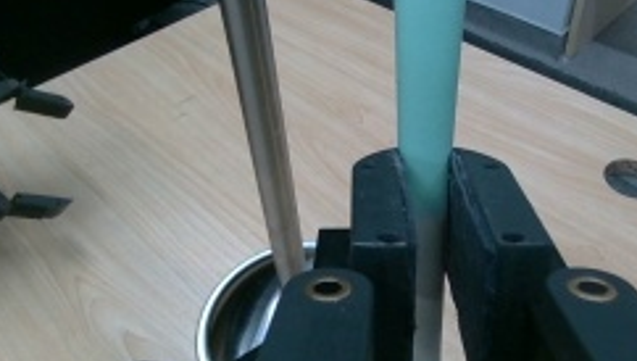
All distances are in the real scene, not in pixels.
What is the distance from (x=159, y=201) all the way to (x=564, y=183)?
0.356 m

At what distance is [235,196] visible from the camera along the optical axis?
51.1 centimetres

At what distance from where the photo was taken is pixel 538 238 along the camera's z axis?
0.243 ft

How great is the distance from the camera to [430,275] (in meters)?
0.118

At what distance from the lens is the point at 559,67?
62.80 inches

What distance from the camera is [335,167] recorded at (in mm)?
526

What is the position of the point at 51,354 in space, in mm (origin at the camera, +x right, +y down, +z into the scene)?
(-184, 120, 420)

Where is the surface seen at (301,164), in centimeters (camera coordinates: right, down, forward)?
(-1.4, -1.5, 53.2)

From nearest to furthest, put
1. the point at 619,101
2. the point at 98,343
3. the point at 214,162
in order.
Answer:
the point at 98,343, the point at 214,162, the point at 619,101

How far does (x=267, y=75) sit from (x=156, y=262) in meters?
0.258

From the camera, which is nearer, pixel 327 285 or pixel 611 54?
pixel 327 285

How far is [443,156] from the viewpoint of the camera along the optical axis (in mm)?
96

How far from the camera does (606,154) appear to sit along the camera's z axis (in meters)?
0.504

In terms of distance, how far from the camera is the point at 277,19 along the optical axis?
0.724 m

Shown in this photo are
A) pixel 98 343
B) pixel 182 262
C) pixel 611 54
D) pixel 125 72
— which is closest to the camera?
pixel 98 343

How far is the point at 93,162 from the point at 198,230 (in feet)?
0.478

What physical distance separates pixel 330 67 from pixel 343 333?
59.6 cm

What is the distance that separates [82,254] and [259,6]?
0.323 metres

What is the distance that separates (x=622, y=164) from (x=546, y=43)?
125.9 centimetres

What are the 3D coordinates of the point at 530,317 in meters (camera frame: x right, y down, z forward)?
(0.028, 0.018, 0.074)

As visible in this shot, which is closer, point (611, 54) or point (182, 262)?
point (182, 262)

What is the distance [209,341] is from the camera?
40.6 cm

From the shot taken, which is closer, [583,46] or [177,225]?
[177,225]
